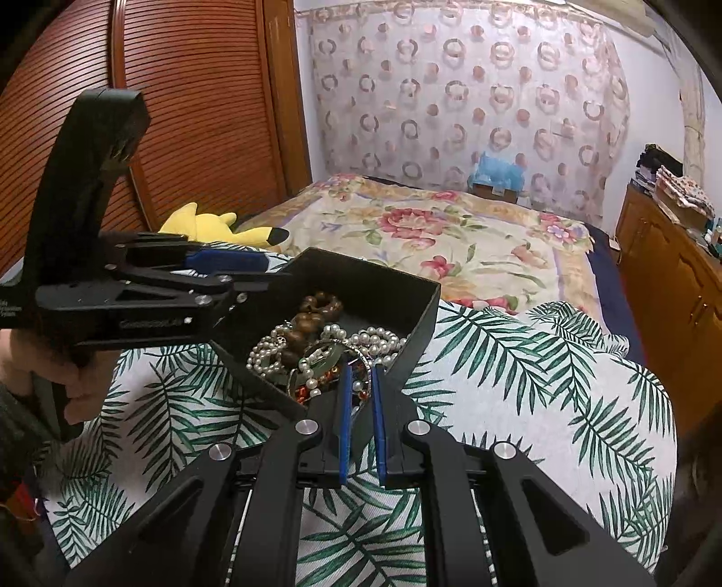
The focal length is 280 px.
> As seen in the photo, which lies farther from the camera: the surface at x=326, y=485 or the surface at x=536, y=404?
My answer is the surface at x=536, y=404.
> How far does the camera sit from the surface at x=469, y=514?
Approximately 4.5 cm.
> Of the surface at x=471, y=104 and the surface at x=384, y=219, which sits deeper in the scene?
The surface at x=471, y=104 is the more distant one.
> How far back from the lens is the surface at x=252, y=198?
It's roughly 114.2 cm from the lens.
> What is the depth value of the surface at x=522, y=104?
That's 120.6 cm.
> Find the distance between the surface at x=471, y=104 and the surface at x=536, y=404.
approx 194.3 cm
